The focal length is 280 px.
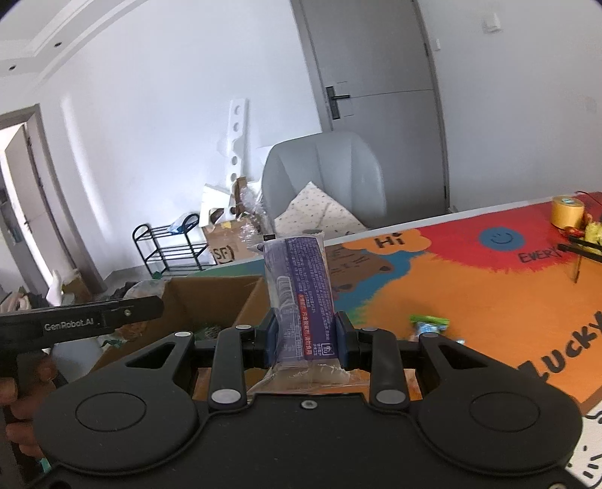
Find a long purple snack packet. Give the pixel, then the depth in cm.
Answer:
(298, 290), 14.1 cm

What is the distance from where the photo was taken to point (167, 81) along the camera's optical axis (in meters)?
1.608

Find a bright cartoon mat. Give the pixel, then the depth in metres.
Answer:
[470,286], 0.357 metres

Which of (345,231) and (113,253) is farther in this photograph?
(113,253)

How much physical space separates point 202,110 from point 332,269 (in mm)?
1788

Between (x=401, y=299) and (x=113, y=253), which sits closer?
(x=401, y=299)

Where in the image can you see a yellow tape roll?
[567, 213]

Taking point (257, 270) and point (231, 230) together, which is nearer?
point (257, 270)

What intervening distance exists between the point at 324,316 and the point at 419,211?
213.5 centimetres

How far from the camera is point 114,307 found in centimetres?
15.1

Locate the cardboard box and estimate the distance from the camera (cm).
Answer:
[210, 297], 34.4 cm

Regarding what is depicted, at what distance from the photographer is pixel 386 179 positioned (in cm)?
195.0

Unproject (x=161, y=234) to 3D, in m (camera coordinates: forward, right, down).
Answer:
(2.088, -1.208, -0.119)

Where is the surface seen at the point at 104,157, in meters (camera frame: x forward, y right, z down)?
(1.857, -1.760, -0.789)

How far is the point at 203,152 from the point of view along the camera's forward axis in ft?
6.107

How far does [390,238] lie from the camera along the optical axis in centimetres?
53.0

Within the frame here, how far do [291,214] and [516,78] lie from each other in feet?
3.784

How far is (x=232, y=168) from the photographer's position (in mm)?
1828

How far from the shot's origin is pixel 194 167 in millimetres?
1912

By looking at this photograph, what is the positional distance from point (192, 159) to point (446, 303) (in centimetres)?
200.1

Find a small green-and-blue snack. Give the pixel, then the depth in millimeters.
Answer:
(429, 324), 287 millimeters

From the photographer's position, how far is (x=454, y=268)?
0.401m
